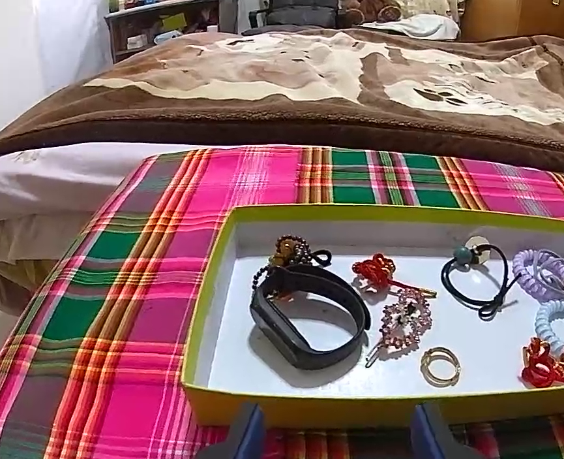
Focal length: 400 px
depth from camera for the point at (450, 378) Estimated at 188 millimeters.
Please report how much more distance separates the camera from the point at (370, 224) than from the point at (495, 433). The point at (370, 224) is 118 millimeters farther back.
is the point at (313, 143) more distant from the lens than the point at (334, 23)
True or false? false
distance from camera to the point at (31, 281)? About 605 millimeters from the camera.
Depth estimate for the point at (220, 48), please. 1338 millimeters, roughly.
